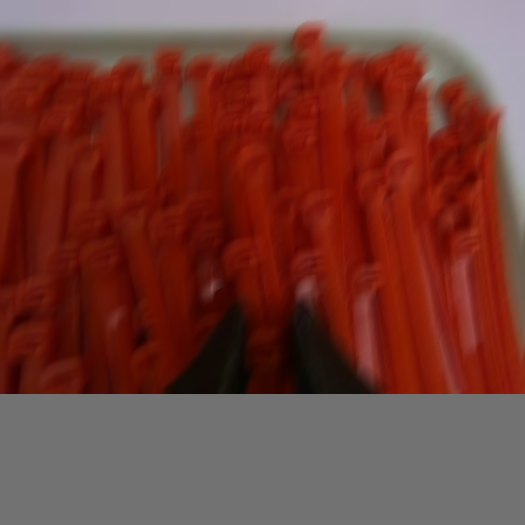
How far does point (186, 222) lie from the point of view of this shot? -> about 9.6 cm
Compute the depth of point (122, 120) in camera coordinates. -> about 10.3 cm
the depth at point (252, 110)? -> about 10.7 cm
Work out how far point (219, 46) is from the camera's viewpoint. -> about 11.4 cm
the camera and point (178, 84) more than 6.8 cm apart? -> yes
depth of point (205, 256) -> about 9.7 cm
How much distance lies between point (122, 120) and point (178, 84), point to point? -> about 2.2 cm
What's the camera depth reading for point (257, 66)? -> about 11.0 cm
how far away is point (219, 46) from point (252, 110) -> about 2.9 cm
